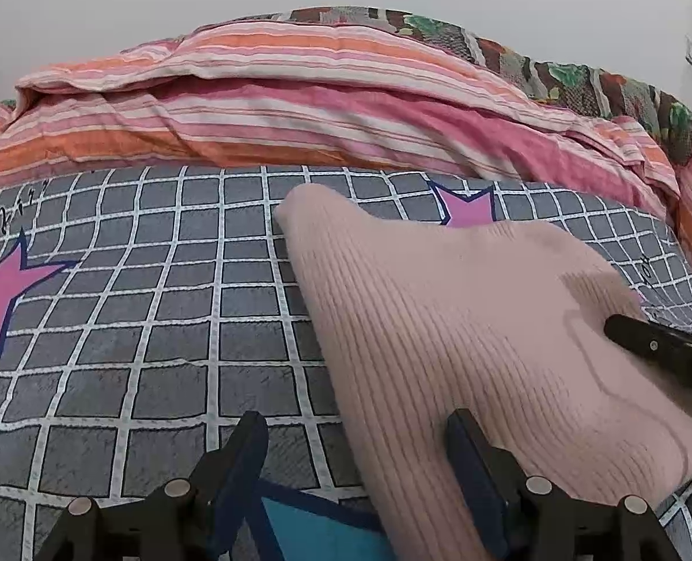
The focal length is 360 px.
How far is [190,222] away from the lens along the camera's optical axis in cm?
29.7

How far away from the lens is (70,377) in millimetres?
138

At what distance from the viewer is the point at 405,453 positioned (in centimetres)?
10.6

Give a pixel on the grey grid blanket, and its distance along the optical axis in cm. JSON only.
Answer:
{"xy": [132, 331], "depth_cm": 17.9}

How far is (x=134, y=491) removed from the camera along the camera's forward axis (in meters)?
0.097

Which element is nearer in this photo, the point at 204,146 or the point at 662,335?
the point at 662,335

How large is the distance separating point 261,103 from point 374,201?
0.164 meters

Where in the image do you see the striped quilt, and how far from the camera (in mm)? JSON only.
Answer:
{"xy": [305, 100], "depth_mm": 349}

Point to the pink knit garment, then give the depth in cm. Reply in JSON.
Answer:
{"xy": [455, 342], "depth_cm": 13.9}

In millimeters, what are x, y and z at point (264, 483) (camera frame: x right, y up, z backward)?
(-31, -74, -113)

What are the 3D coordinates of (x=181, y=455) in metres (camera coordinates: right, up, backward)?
(-0.066, -0.067, -0.116)

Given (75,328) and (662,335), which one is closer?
(662,335)

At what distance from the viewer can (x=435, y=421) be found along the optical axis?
0.113 metres

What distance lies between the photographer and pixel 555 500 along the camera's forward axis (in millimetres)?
59

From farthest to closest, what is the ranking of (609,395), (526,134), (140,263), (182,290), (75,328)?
(526,134)
(140,263)
(182,290)
(75,328)
(609,395)

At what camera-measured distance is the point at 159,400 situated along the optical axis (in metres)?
0.138

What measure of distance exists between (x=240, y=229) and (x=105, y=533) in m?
0.272

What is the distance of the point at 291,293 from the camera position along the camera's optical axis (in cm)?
23.5

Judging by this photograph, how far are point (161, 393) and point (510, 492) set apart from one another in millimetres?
147

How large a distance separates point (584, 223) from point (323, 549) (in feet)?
1.479
